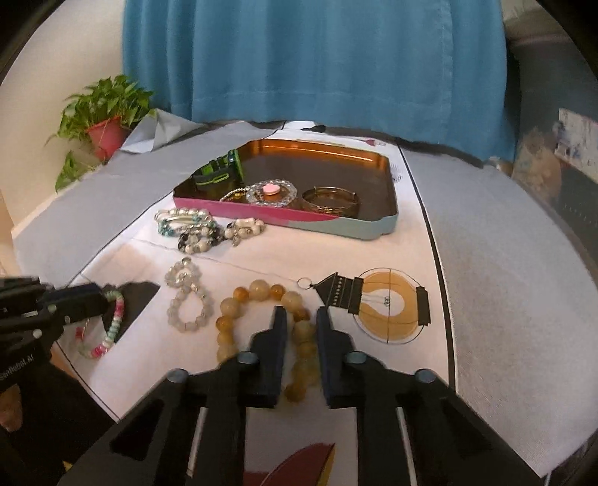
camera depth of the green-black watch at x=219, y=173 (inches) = 10.0
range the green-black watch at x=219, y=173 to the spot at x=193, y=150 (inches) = 10.9
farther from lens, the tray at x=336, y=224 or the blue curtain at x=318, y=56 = blue curtain
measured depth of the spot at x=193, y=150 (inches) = 17.5
